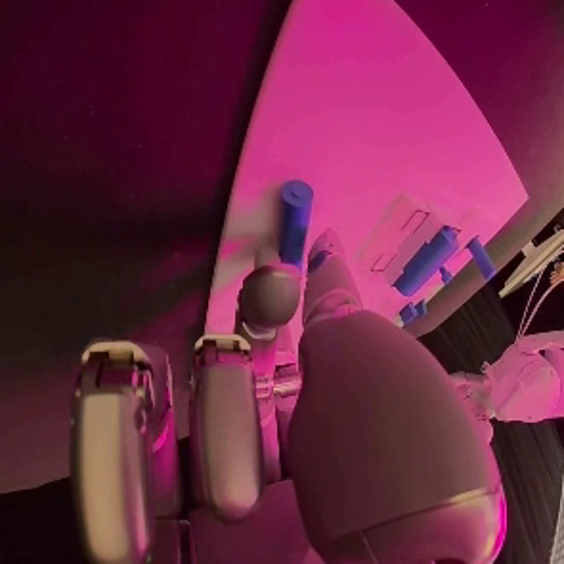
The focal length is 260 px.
Question: Distance of the point at 492,194 from camera < 39 centimetres?
Answer: yes

Question: How far is the point at 373,285 from where the picture was taken? I need it in centimeters.
Answer: approx. 23.7 centimetres

Question: Tell me how far into the scene the point at 259,115 sits, measured from the camera. I need it in centimeters.
Answer: approx. 8.9 centimetres

